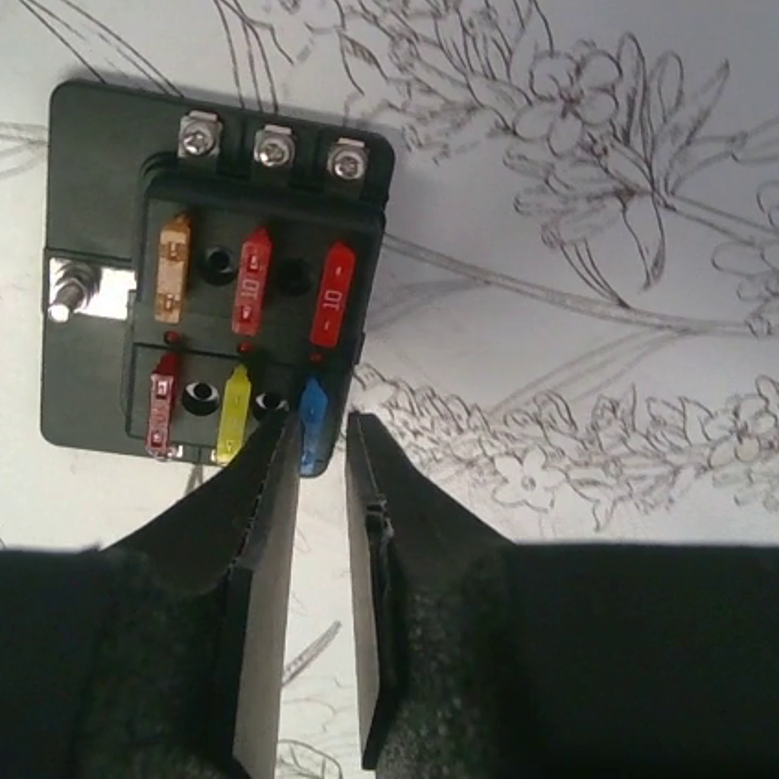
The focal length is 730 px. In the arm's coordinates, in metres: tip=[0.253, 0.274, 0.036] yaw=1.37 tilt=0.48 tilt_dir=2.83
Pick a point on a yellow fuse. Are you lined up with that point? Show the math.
Yellow fuse: pixel (177, 234)
Going straight down, the gripper lands at: (305, 407)
Gap right in the picture ≈ -0.024 m
Gap up in the picture ≈ 0.039 m
Picture right, in the arm's axes = (cos(yaw), sin(yaw)) = (cos(1.37), sin(1.37)) = (0.199, 0.980)
Picture up, in the arm's axes = (-sin(yaw), cos(yaw)) = (-0.980, 0.199)
Move = gap right × picture right + gap up × picture up = -0.024 × (0.199, 0.980) + 0.039 × (-0.980, 0.199) = (-0.043, -0.016) m
Goal = tip + move = (0.253, 0.274) + (-0.043, -0.016) = (0.210, 0.258) m
Length of the move = √((-0.043)² + (-0.016)²) = 0.046 m
Lined up (within 0.02 m)? 0.046 ≥ 0.02, so no
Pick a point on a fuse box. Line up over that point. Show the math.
Fuse box: pixel (214, 231)
Going straight down, the gripper lands at: (305, 407)
Gap right in the picture ≈ -0.017 m
Gap up in the picture ≈ 0.038 m
Picture right, in the arm's axes = (cos(yaw), sin(yaw)) = (cos(1.37), sin(1.37)) = (0.199, 0.980)
Picture up, in the arm's axes = (-sin(yaw), cos(yaw)) = (-0.980, 0.199)
Move = gap right × picture right + gap up × picture up = -0.017 × (0.199, 0.980) + 0.038 × (-0.980, 0.199) = (-0.041, -0.009) m
Goal = tip + move = (0.253, 0.274) + (-0.041, -0.009) = (0.212, 0.265) m
Length of the move = √((-0.041)² + (-0.009)²) = 0.042 m
Lined up already (within 0.02 m)? 0.042 ≥ 0.02, so no
